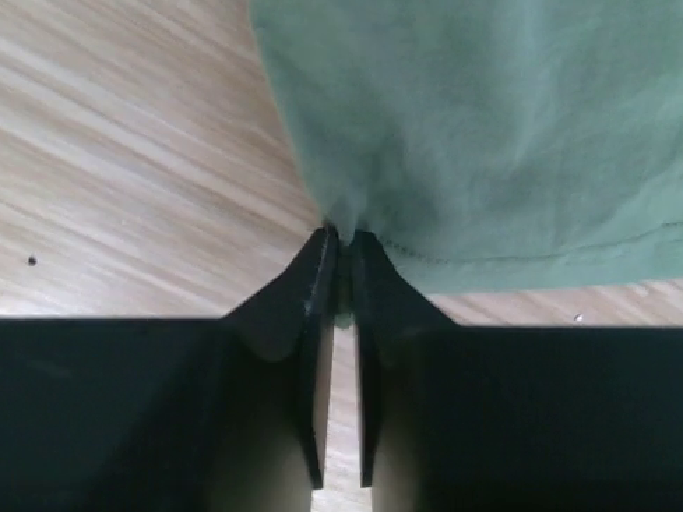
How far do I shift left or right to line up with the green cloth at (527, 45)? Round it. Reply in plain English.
For the fingers to line up with the green cloth at (527, 45), the hand should shift 5 centimeters right.
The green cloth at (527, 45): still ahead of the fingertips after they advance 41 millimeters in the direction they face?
No
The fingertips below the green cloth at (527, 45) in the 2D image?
Yes.
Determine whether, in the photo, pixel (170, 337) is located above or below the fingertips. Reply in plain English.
In the photo, pixel (170, 337) is below the fingertips.
